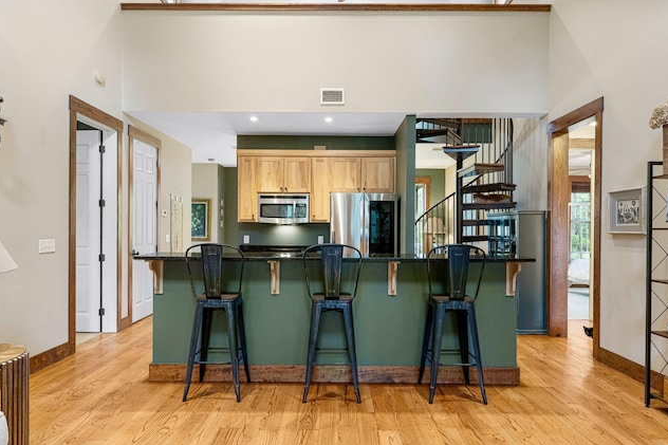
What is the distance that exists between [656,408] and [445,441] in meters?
1.62

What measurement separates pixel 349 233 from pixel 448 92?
2.17 meters

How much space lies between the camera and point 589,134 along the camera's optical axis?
637cm

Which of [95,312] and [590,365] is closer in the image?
[590,365]

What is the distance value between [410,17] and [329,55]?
3.34 feet

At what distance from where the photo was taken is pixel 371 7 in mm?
4576

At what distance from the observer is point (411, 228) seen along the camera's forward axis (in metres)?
4.90

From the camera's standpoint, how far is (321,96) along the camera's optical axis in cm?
463

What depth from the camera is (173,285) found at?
316cm

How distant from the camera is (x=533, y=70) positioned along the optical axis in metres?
4.62

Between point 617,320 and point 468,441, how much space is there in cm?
212

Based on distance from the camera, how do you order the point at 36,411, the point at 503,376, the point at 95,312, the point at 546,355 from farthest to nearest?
the point at 95,312, the point at 546,355, the point at 503,376, the point at 36,411

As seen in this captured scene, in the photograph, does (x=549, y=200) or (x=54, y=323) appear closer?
(x=54, y=323)

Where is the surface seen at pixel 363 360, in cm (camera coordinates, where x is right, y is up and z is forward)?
(23, -108, 315)

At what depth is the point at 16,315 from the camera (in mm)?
3208

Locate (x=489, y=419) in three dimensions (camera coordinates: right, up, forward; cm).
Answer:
(99, -125, 256)

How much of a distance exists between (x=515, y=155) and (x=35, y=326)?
5.79 m

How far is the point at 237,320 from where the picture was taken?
3014 millimetres

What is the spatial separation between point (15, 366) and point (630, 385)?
4.06 metres

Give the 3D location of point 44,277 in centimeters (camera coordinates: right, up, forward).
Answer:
(-251, -48, 352)

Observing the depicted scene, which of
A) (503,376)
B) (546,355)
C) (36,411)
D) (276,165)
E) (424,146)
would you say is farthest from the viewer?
(424,146)

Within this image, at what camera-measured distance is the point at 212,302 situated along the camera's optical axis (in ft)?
9.34
